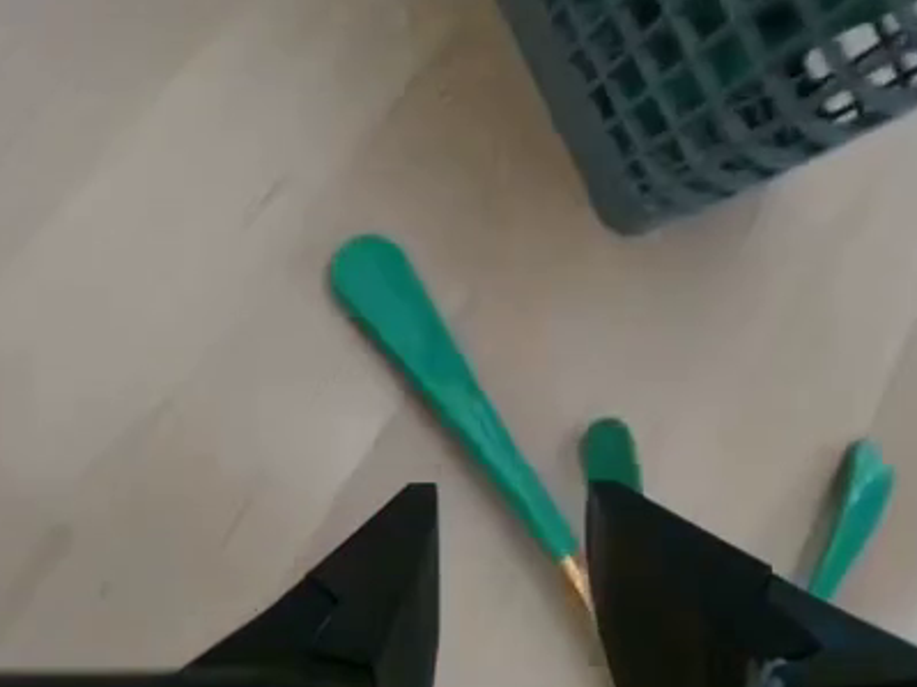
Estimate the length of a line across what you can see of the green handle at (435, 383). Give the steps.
Physical size ~ 8.6 cm
Edge pixels: (349, 241), (515, 514)
Size in pixels = sqrt((515 - 349)**2 + (514 - 241)**2) = 320 px
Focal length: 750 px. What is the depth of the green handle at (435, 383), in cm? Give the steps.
Depth = focal length * physical size / size in pixels = 750 * 8.6 / 320 = 20.2 cm
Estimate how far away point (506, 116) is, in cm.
22.1
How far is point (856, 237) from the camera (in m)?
0.260
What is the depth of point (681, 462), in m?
0.226
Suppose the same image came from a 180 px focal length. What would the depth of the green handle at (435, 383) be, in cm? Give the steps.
Depth = focal length * physical size / size in pixels = 180 * 8.6 / 320 = 4.8 cm
